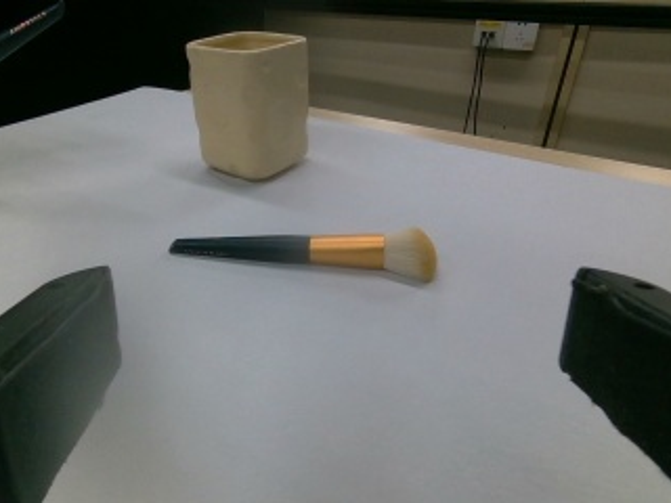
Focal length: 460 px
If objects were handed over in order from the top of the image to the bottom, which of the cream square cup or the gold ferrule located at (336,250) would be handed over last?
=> the gold ferrule
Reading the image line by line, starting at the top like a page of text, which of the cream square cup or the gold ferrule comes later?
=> the gold ferrule
